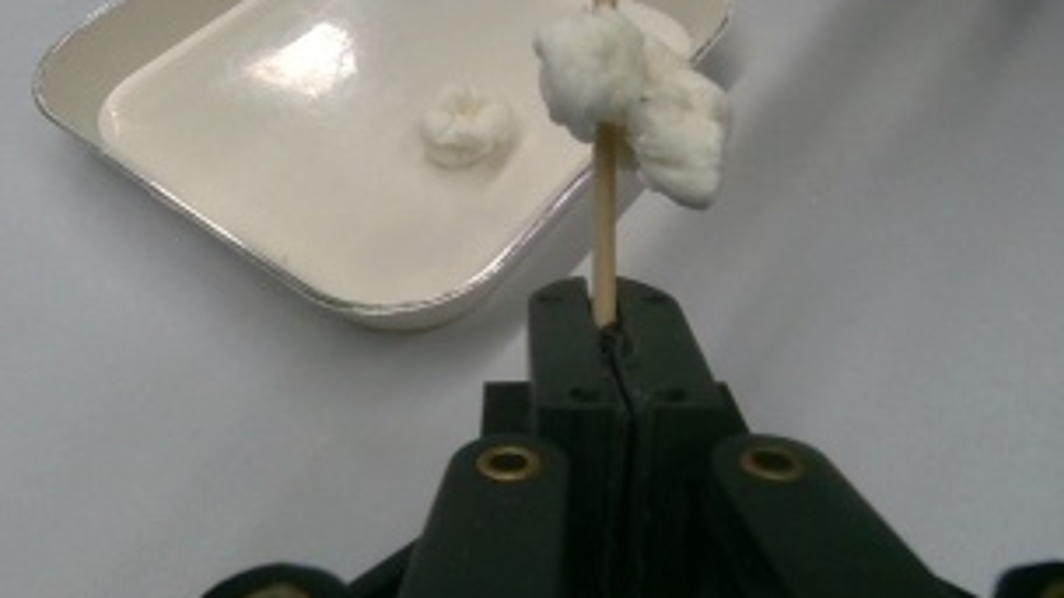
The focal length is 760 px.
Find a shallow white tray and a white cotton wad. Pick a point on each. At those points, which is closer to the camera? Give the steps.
Shallow white tray: at (253, 78), depth ≈ 22.1 cm
White cotton wad: at (470, 124), depth ≈ 18.9 cm
Comparison: 18.9 < 22.1
Answer: white cotton wad
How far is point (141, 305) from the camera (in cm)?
17.9
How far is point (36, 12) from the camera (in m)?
0.251
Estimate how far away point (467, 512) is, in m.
0.064
